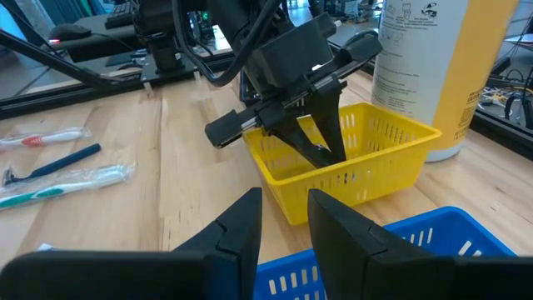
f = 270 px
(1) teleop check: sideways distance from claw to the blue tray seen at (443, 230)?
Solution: 11.0 centimeters to the right
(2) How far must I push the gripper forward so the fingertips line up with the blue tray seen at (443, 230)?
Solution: 5.5 centimeters
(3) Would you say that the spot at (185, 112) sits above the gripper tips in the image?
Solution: yes
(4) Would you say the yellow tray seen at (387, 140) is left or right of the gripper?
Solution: right
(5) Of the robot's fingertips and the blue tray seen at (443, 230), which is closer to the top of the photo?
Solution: the robot's fingertips
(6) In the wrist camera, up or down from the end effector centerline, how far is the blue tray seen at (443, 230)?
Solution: 5.8 centimeters down
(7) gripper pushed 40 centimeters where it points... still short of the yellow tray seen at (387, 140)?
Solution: no
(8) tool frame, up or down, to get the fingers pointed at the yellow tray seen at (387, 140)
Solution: down
